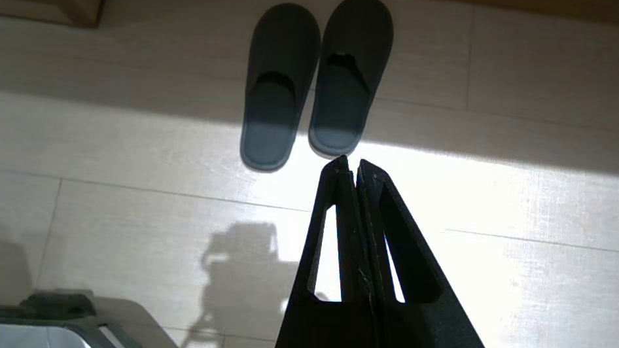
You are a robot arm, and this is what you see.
Q1. From the camera's point of view, is the surface at x=496, y=199 more than 1300 mm away? Write 1 for yes and 0 for no.
A1. 0

Q2. Determine whether the surface at x=141, y=216 is positioned at a distance of less than 400 mm from the camera. Write 1 for yes and 0 for no.
A2. 0

Q3. How far away from the viewer does the surface at x=30, y=213 sit? In mm, please.
A3. I'd estimate 638 mm.

Q4. what depth is the surface at x=381, y=38 at
In mm, please.
A4. Looks like 665 mm.

Q5. How far apart, point to point, are the surface at x=137, y=185 and the surface at x=496, y=199? In mm, please.
A5. About 554 mm, straight-line.

Q6. Estimate the distance from the camera to the surface at x=337, y=17. In mm, please.
A6. Somewhere near 680 mm.

Q7. Can you tell how far the surface at x=463, y=105 is from the camera? In mm, please.
A7. Somewhere near 675 mm.

Q8. What's the z-distance of the surface at x=137, y=185 from the camera? In mm, please.
A8. The depth is 648 mm.

